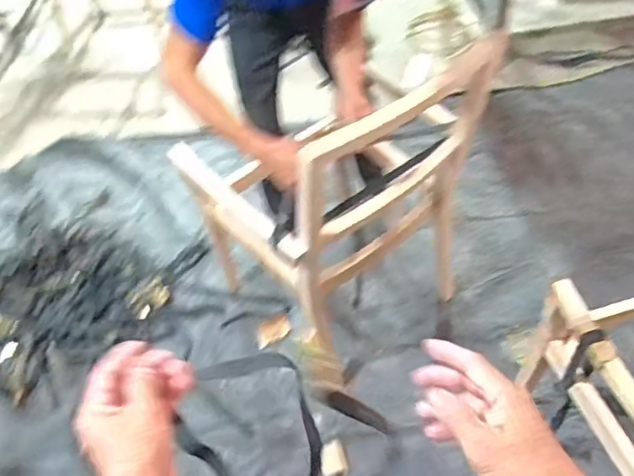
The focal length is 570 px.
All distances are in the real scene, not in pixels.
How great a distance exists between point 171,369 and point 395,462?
3.506ft

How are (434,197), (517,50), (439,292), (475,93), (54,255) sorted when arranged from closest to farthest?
1. (475,93)
2. (434,197)
3. (439,292)
4. (54,255)
5. (517,50)

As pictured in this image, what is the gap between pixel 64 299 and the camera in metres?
1.845

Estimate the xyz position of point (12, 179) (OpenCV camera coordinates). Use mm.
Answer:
(-1140, -215, 2177)

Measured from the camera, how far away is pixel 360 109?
1164 millimetres

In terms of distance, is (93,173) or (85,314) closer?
(85,314)

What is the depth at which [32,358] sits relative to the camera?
1.730 m

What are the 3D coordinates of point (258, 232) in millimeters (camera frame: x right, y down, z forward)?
(-134, -9, 1321)

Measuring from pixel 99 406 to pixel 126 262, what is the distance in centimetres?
152.6

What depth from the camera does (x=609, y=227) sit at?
188.8 centimetres

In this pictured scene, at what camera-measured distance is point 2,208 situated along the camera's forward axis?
2126mm

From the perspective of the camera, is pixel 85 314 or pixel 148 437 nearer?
pixel 148 437

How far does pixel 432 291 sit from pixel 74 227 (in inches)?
50.07

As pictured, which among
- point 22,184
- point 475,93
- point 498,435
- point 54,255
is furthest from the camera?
point 22,184

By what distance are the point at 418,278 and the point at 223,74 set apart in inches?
33.04

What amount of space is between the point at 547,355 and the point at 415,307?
24.72 inches

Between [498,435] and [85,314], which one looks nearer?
[498,435]

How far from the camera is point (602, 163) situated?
2.170 m

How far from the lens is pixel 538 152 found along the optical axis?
218.2 centimetres

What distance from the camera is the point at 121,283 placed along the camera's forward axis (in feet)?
6.158

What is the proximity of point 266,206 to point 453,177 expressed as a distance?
20.84 inches

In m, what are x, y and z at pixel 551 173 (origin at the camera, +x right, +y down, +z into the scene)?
(0.897, -0.244, 2.182)

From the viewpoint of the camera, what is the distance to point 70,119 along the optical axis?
255.0 cm
